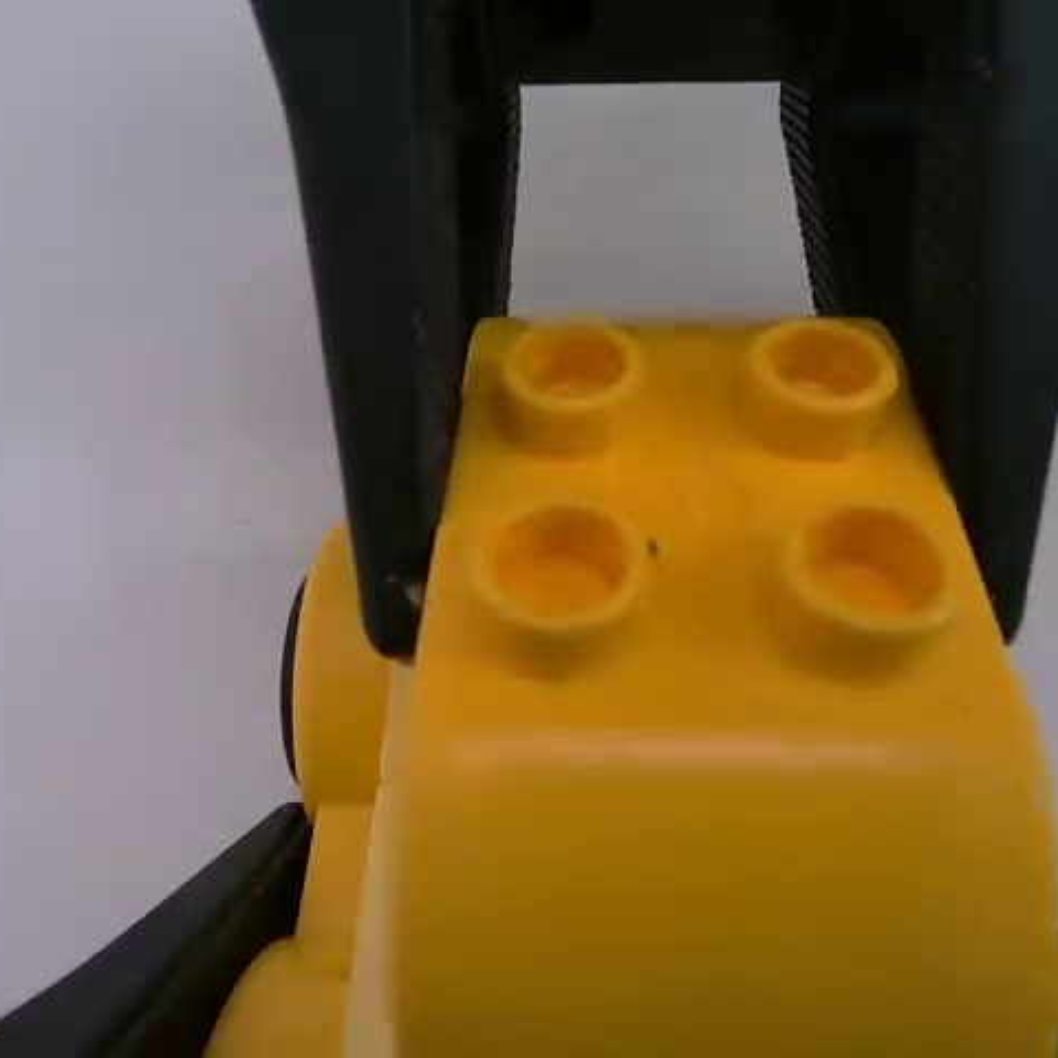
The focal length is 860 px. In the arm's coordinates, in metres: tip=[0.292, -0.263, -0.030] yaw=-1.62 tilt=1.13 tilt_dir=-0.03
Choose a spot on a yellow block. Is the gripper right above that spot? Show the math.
Yellow block: pixel (728, 799)
Going straight down, the gripper lands at: (591, 849)
Offset right in the picture ~ 0.009 m
Offset up in the picture ~ -0.017 m, ignoring height (the point only appears above the landing spot because of the viewpoint)
Picture right, in the arm's axes = (cos(yaw), sin(yaw)) = (cos(-1.62), sin(-1.62)) = (-0.049, -0.999)
Picture up, in the arm's axes = (-sin(yaw), cos(yaw)) = (0.999, -0.049)
Move = offset right * picture right + offset up * picture up = 0.009 * (-0.049, -0.999) + (-0.017) * (0.999, -0.049) = (-0.017, -0.008) m
Target = tip + move = (0.292, -0.263) + (-0.017, -0.008) = (0.275, -0.271) m
Length of the move = sqrt((-0.017)**2 + (-0.008)**2) = 0.019 m
Lined up (within 0.02 m)? 0.019 < 0.02, so yes
